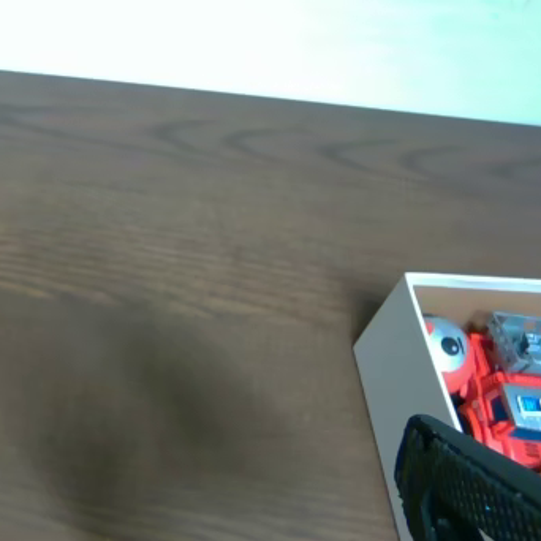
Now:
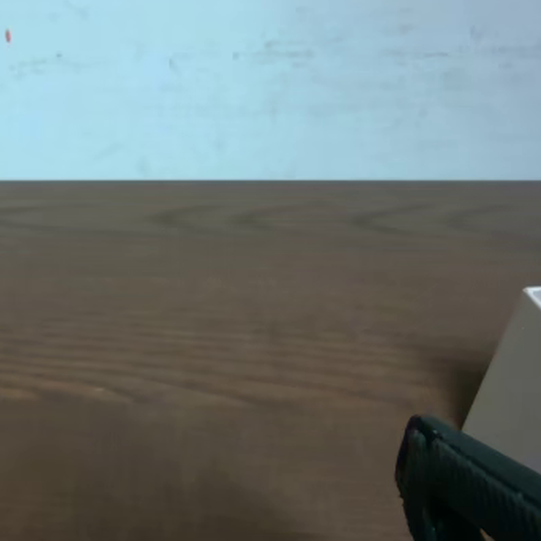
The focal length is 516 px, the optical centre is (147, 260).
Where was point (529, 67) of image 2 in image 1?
[512, 21]
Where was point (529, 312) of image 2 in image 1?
[402, 289]
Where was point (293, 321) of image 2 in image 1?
[254, 248]
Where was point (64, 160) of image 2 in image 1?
[71, 58]
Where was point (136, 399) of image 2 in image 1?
[128, 304]
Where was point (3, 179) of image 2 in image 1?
[13, 69]
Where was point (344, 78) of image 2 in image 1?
[342, 12]
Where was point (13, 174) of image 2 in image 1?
[22, 66]
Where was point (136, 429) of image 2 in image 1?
[127, 328]
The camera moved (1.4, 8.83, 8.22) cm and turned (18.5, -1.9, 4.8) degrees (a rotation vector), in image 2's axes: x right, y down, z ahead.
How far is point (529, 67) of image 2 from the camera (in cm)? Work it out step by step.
Match in image 1: (512, 21)
Lens distortion: too large to triangulate
Depth by eye ≈ 50.4 cm
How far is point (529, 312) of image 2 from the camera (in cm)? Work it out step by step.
Match in image 1: (402, 289)
Lens distortion: small
Without the rotation = (402, 289) rotated by (-18.5, 1.9, -4.8) degrees = (451, 442)
Parallax in y = 442 − 312 = 130 px
Pixels from centre = 442 − 260 = 182 px
Depth = (focal length × move down − pixels from centre × move ahead) ÷ parallax = (516 × 8.83 − 182 × 8.22) ÷ 130 = (4556.28 − 1496.04) ÷ 130 = 3060.24 ÷ 130 = 23.5 cm
